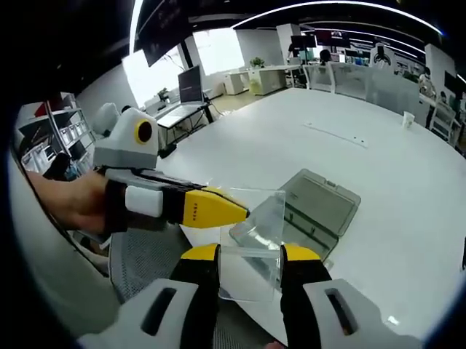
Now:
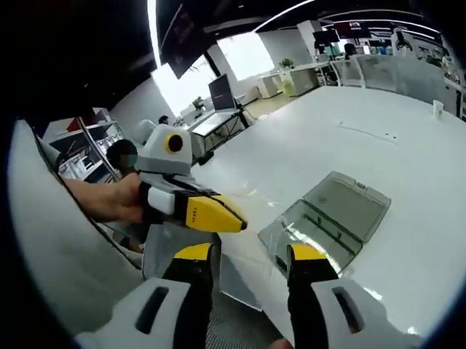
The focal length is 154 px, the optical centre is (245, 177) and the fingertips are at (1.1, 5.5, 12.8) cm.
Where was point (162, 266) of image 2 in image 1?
[129, 269]
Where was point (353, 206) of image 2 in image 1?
[324, 203]
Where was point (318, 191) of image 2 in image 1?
[289, 188]
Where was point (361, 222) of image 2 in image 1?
[333, 218]
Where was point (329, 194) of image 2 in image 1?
[300, 191]
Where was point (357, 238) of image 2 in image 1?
[332, 233]
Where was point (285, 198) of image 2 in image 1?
[254, 194]
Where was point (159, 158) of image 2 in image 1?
[128, 150]
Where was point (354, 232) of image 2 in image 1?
[328, 227]
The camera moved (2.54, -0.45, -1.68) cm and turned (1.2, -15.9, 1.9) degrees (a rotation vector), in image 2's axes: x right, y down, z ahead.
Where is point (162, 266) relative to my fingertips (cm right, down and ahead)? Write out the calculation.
Same point in image 1: (129, 269)
Lens distortion: too large to triangulate
Estimated depth: about 22.5 cm
Right of the camera: about -15.8 cm
Down from the camera: about 16.9 cm
Offset = (right, down, depth) - fingertips = (-15.8, 16.9, 22.5) - (1.1, 5.5, 12.8) = (-16.9, 11.4, 9.7) cm
Between the fingers? no
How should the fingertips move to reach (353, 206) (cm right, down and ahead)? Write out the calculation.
Same point in image 1: (324, 203)
Lens distortion: too large to triangulate
Estimated depth: about 24.8 cm
Right of the camera: about 21.6 cm
Down from the camera: about 5.9 cm
Offset = (right, down, depth) - fingertips = (21.6, 5.9, 24.8) - (1.1, 5.5, 12.8) = (20.5, 0.4, 12.0) cm
Between the fingers? no
